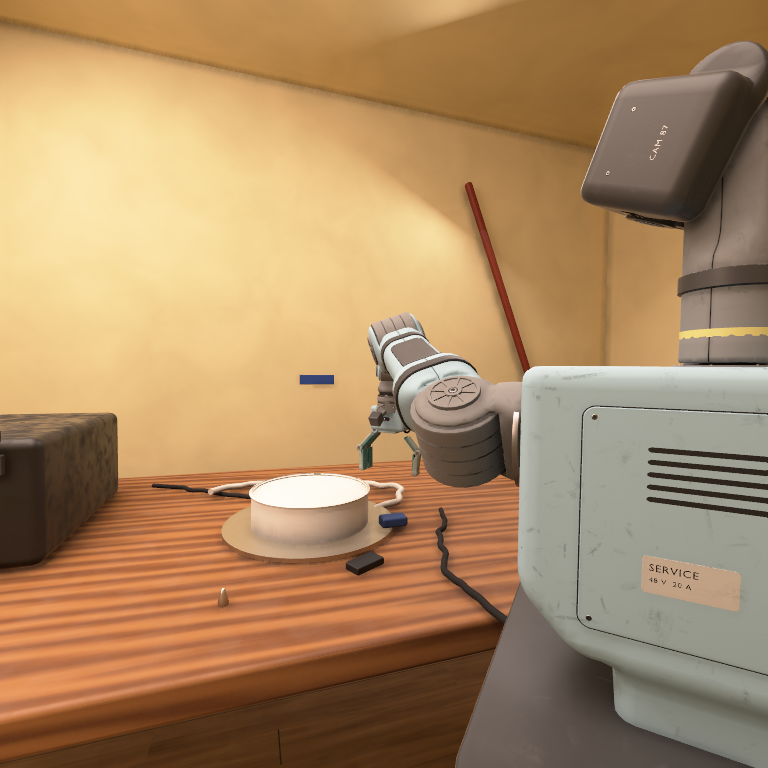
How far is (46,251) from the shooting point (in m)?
1.79

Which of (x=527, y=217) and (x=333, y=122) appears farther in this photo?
(x=527, y=217)

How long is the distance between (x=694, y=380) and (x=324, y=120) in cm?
236.8

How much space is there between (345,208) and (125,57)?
3.754 feet

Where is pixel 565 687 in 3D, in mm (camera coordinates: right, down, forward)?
(139, 232, 316)

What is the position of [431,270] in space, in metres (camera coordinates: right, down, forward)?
(0.270, -0.644, 2.346)

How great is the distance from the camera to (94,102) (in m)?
1.82

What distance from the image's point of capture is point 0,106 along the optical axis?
1723 millimetres

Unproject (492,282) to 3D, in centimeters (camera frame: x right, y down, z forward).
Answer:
(64.8, -60.7, 247.0)

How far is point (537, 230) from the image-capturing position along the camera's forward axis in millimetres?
2552

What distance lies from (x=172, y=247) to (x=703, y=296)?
2.13 meters

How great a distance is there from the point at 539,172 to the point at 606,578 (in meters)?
2.79

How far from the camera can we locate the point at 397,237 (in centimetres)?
227.6

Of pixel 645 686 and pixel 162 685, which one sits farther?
pixel 162 685

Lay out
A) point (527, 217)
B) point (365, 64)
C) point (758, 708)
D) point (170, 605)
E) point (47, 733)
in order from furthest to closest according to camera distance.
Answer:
point (527, 217) > point (365, 64) > point (170, 605) > point (47, 733) > point (758, 708)

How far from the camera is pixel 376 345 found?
2.141 ft

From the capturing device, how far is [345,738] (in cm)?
127.1

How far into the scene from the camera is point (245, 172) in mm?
2024

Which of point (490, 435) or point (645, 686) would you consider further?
point (490, 435)

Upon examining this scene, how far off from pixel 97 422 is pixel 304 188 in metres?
1.59

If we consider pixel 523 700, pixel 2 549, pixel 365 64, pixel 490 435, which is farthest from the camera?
pixel 365 64

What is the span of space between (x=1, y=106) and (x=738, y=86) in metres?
2.53

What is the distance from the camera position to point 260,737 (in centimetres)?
127.1
